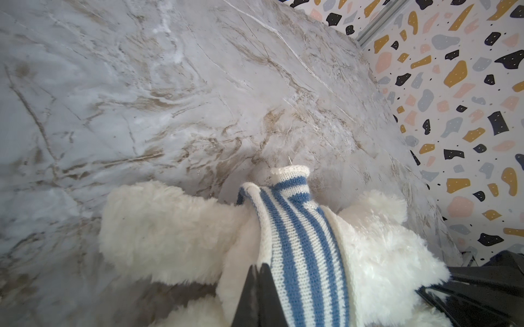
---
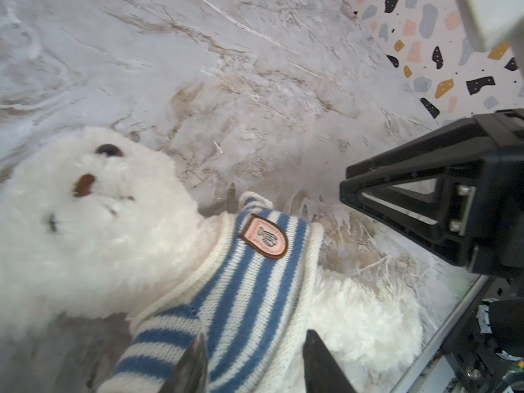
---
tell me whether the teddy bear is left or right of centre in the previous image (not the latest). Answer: right
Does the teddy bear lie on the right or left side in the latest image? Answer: left
